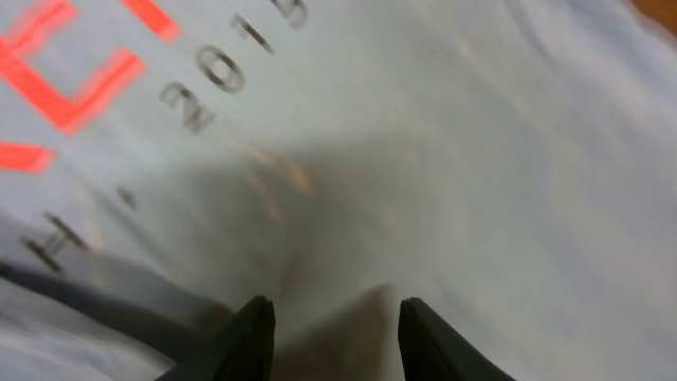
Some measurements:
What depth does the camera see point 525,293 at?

12 cm.

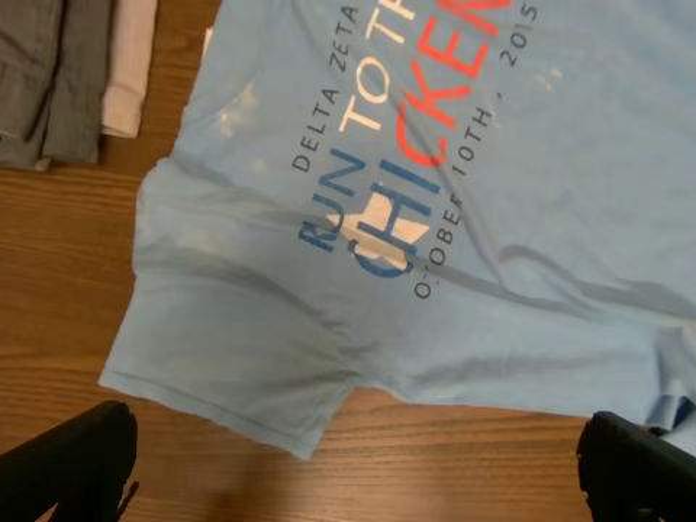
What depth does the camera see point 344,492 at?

42 cm.

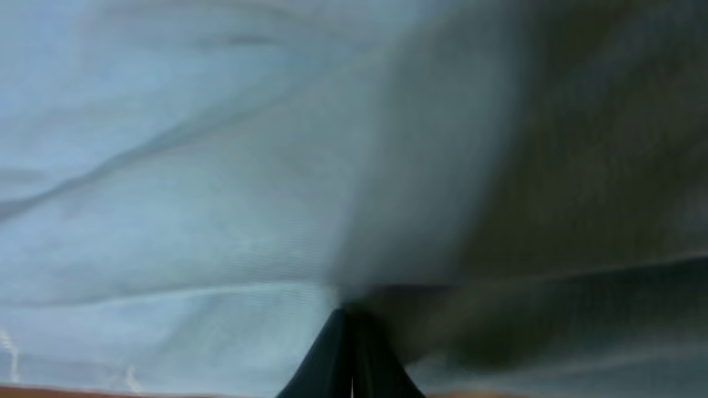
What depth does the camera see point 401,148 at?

9 cm.

